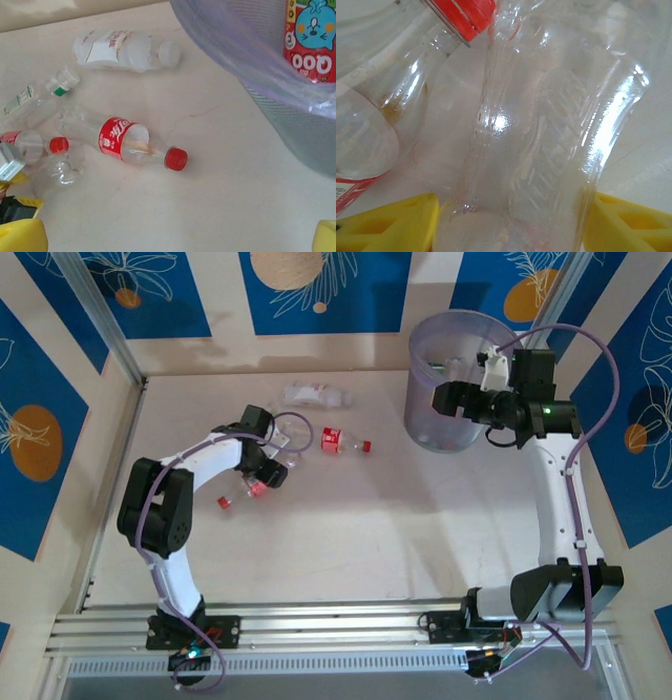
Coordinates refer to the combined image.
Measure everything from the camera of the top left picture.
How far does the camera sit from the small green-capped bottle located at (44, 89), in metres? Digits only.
0.572
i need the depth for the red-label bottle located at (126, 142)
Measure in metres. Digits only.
0.430
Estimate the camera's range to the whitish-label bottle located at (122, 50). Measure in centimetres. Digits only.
49.4
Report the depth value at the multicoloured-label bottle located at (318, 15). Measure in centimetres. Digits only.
28.1
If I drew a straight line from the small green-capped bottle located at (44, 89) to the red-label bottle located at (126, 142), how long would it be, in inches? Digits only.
9.4
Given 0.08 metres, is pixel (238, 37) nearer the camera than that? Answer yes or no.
no
